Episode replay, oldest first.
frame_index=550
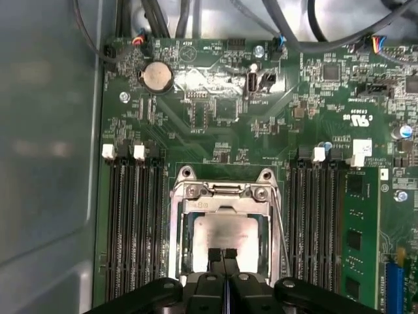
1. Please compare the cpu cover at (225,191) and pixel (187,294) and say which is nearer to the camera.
pixel (187,294)
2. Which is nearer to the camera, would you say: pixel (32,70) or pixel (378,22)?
pixel (32,70)
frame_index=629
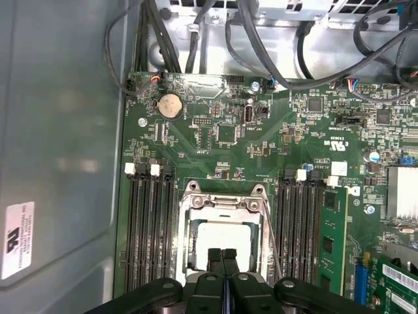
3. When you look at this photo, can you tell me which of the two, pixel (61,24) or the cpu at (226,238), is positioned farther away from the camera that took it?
the cpu at (226,238)
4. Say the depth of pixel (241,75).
9.2 inches
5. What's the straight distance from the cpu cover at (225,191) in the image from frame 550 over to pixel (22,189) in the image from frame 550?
4.4 inches
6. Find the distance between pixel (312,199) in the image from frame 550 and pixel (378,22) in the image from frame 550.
4.9 inches
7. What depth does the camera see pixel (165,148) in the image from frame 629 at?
8.7 inches
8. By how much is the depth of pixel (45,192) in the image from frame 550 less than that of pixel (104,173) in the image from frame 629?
2.6 inches
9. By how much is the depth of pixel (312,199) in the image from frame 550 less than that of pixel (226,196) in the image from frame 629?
1.5 inches
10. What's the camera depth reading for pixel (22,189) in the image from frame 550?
4.5 inches
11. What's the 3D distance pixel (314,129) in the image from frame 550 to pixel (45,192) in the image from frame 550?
6.7 inches
